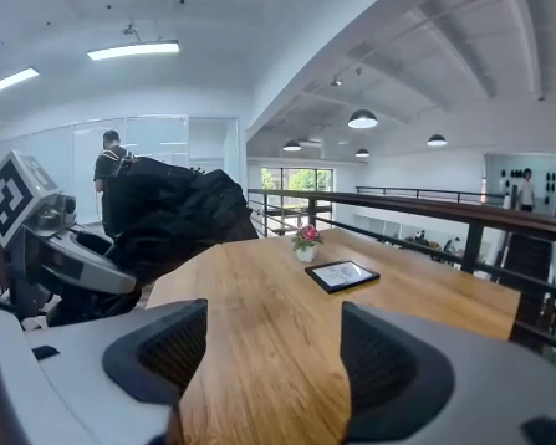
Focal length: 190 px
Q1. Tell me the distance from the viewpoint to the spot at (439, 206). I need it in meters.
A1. Approximately 0.678 m

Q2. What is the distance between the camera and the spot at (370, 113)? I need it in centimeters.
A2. Approximately 269.4 cm

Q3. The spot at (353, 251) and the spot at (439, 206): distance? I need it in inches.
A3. Approximately 17.0 in

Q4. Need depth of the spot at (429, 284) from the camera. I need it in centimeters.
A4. Approximately 49.5 cm

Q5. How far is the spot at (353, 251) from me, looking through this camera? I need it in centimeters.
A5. Approximately 80.4 cm

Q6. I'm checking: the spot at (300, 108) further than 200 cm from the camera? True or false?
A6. True

